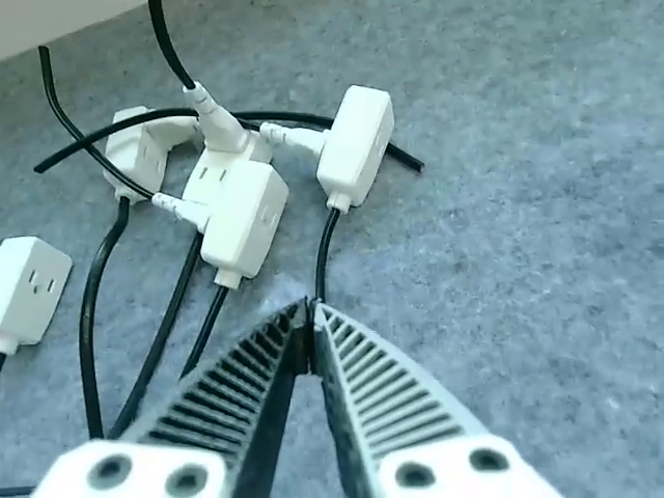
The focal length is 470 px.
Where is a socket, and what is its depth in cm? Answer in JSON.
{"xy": [28, 286], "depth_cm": 22.2}
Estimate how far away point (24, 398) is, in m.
0.215
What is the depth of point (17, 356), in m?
0.229
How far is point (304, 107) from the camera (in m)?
0.266
